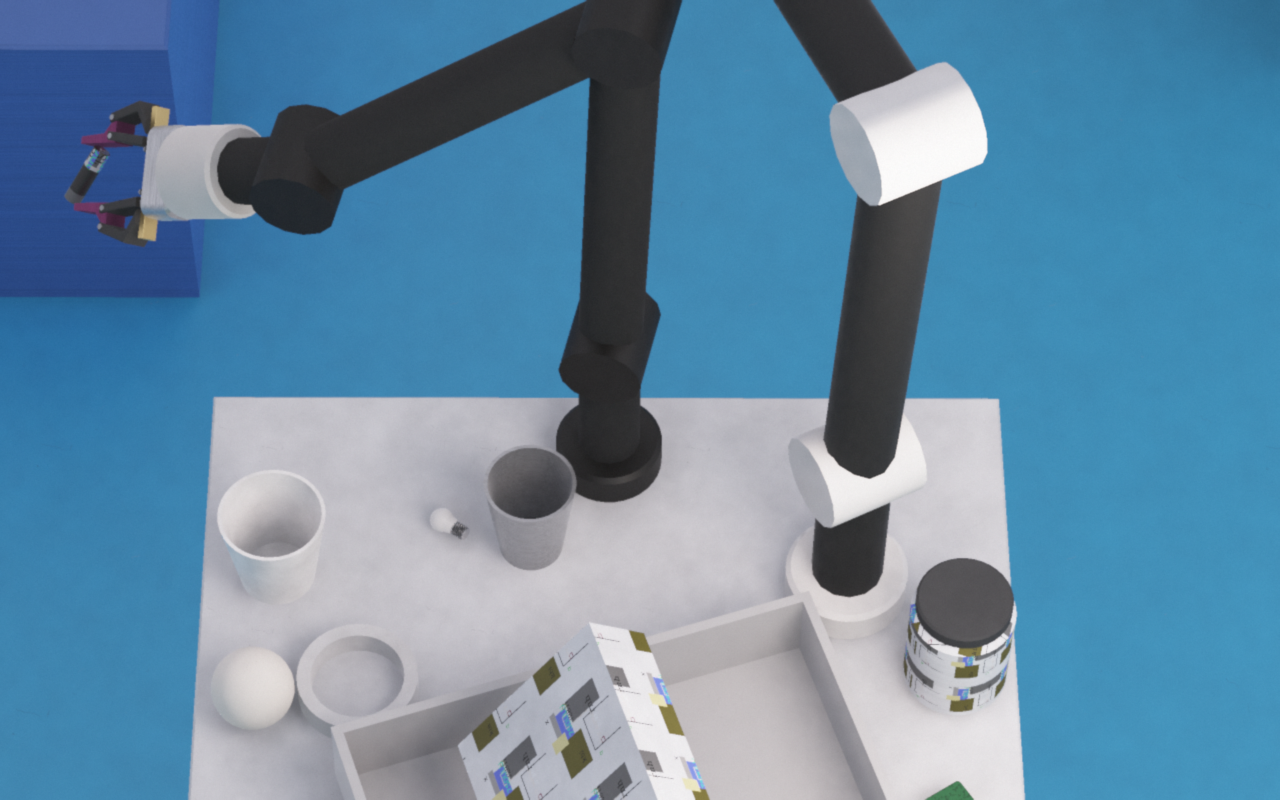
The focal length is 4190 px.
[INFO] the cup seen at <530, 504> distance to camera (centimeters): 347
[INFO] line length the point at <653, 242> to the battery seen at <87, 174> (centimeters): 140
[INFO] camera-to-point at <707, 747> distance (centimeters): 337
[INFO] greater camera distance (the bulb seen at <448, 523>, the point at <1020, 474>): point at <1020, 474>
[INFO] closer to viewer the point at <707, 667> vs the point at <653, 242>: point at <707, 667>
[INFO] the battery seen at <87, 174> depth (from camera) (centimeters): 335
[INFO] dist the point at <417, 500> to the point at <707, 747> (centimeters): 34
